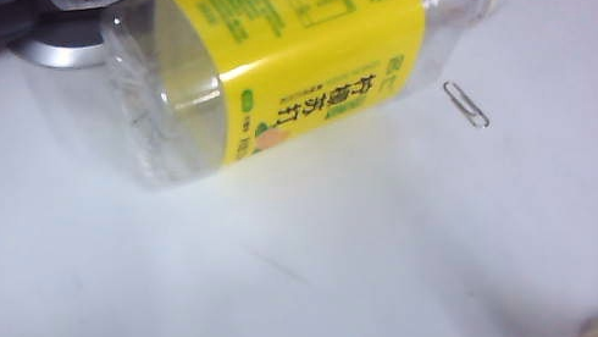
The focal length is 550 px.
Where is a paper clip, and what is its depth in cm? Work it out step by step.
Position in the image: (461, 100)
Opposite edges: (444, 82), (485, 126)
Size in pixels = √((485 − 444)² + (126 − 82)²) = 60 px
Actual size ≈ 2.8 cm
Depth = focal length × actual size / size in pixels = 550 × 2.8 / 60 = 25.7 cm
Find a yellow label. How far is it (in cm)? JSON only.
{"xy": [311, 33], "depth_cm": 18.5}
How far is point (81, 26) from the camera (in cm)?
23.7
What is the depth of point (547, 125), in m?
0.252
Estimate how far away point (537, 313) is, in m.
0.207
